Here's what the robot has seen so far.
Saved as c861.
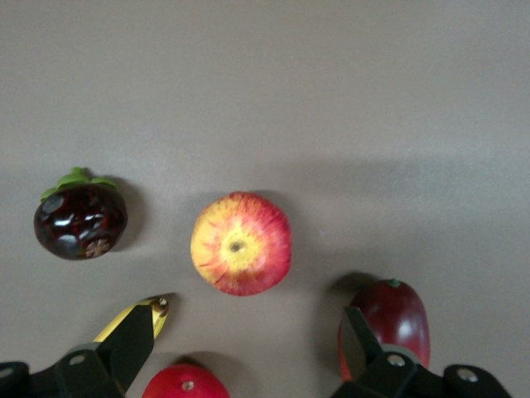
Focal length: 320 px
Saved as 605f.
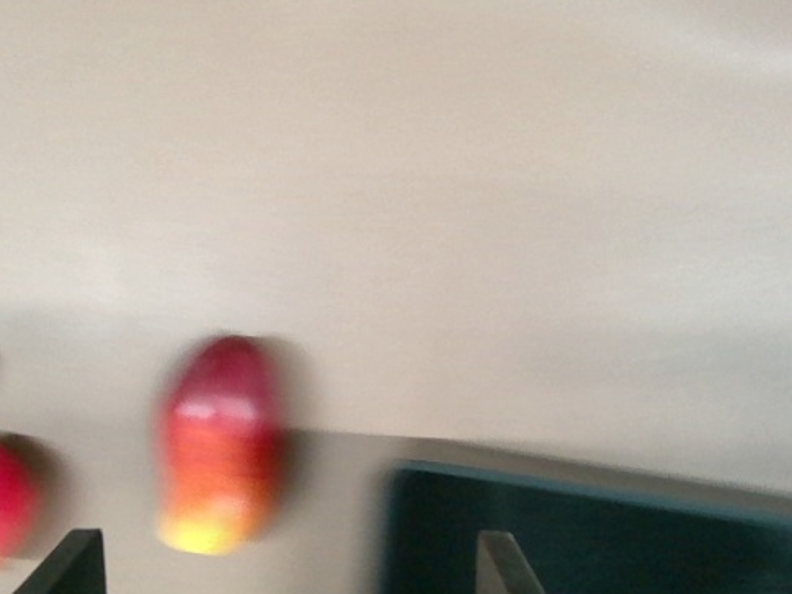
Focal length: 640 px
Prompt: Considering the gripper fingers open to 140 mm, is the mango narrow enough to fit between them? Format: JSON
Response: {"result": true}

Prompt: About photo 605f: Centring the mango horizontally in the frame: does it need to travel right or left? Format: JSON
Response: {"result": "right"}

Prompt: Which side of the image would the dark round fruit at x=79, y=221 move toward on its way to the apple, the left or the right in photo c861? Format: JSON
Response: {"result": "right"}

